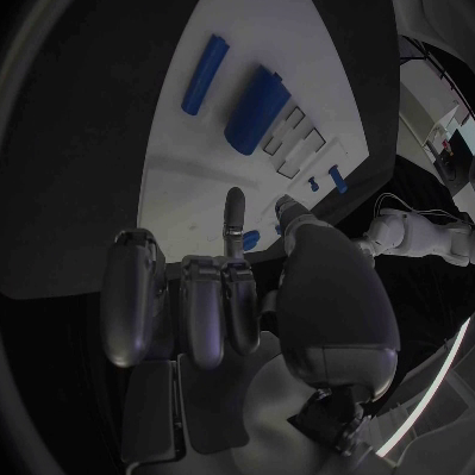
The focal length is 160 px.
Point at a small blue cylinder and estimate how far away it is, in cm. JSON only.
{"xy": [266, 97], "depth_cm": 10.3}
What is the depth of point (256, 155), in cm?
18.7
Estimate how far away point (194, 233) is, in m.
0.241
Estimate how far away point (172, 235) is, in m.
0.212
